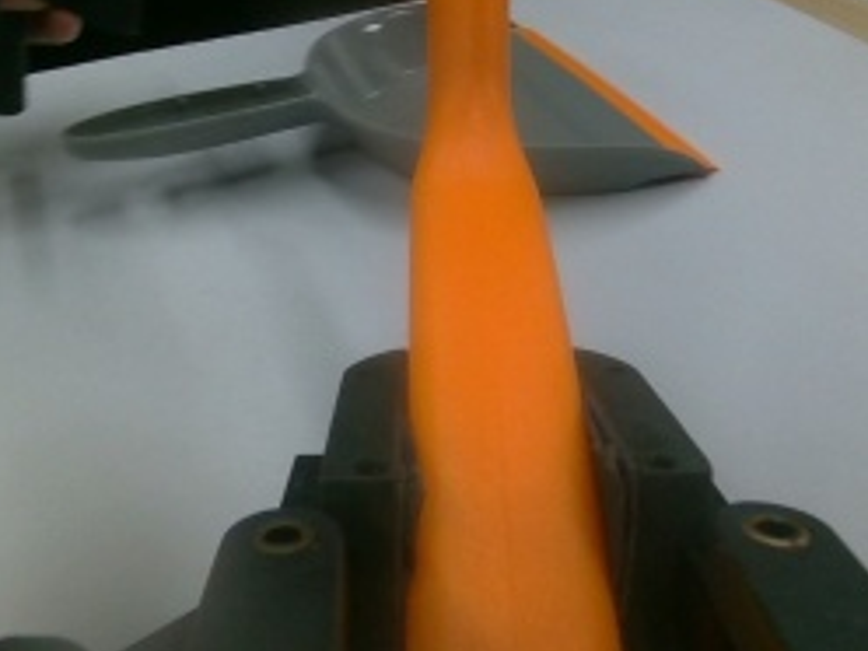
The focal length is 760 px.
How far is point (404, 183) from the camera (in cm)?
32.9
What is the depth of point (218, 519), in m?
0.208
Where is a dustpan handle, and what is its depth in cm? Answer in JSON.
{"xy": [194, 120], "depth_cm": 30.7}
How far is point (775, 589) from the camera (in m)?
0.061
